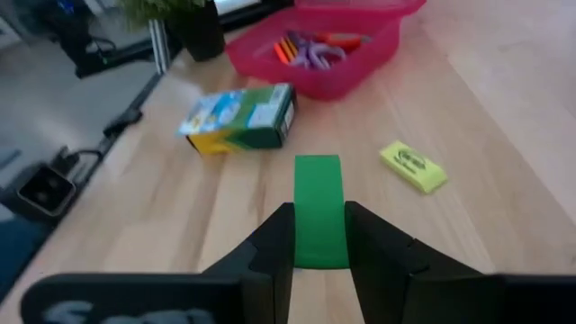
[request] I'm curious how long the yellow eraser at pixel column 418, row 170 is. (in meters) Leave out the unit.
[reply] 0.048
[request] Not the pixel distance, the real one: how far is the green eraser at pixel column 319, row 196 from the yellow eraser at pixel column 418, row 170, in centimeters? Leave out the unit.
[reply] 12.3
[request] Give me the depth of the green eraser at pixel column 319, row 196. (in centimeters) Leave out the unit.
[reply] 11.3
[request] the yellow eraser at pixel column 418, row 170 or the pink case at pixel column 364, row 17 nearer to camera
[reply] yellow eraser
